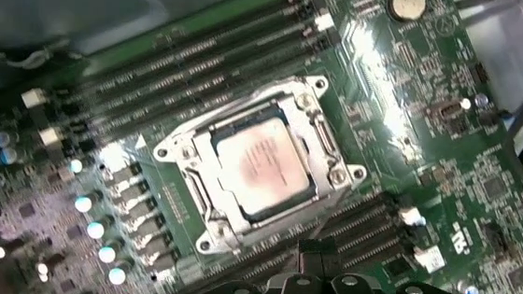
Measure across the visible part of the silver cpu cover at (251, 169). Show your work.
Physical size ~ 8.3 cm
Endpoints: (193, 196), (331, 133)
Size in the image = sqrt((331 - 193)**2 + (196 - 133)**2) = 152 px
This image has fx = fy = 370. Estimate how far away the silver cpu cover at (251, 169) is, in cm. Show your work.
Distance from the camera = focal length * physical size / size in the image = 370 * 8.3 / 152 = 20.2 cm
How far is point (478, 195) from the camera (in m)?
0.223
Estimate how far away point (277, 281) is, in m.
0.114
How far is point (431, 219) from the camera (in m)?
0.219
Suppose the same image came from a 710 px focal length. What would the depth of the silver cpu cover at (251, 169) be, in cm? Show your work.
Distance from the camera = focal length * physical size / size in the image = 710 * 8.3 / 152 = 38.8 cm
